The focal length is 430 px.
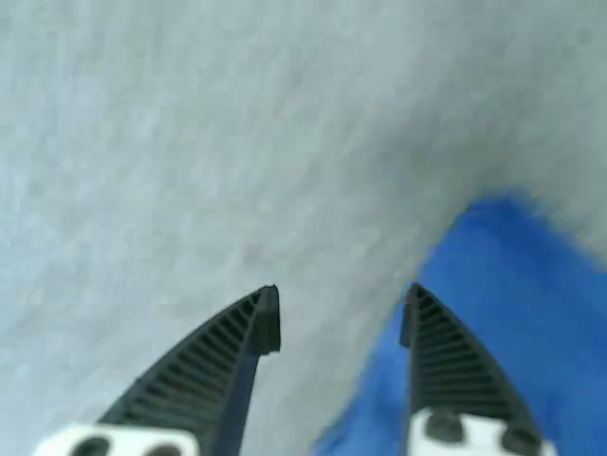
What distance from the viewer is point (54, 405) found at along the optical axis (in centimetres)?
25.3

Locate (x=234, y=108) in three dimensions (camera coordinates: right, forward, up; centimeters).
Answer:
(-3.8, 23.9, 6.7)

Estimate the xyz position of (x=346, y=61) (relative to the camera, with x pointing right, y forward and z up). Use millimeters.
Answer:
(24, 234, 92)

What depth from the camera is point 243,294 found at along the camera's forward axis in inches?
9.66

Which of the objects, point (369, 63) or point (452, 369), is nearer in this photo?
point (452, 369)

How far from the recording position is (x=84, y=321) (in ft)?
0.821

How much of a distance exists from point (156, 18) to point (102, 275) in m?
0.147

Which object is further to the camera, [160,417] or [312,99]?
[312,99]

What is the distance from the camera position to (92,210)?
246mm

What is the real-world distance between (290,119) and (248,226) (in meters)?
0.064

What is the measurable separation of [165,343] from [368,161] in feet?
0.513

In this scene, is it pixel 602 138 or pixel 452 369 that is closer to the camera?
pixel 452 369

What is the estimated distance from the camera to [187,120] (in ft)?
0.790

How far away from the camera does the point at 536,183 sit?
236mm

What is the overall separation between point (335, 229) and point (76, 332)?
162 millimetres

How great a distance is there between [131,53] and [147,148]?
0.053 m

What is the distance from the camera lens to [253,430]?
0.249 m

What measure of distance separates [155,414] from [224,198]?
6.74 inches

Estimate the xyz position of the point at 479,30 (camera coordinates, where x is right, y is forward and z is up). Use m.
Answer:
(0.095, 0.230, 0.106)

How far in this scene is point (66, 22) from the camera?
0.784ft

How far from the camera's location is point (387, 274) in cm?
24.1
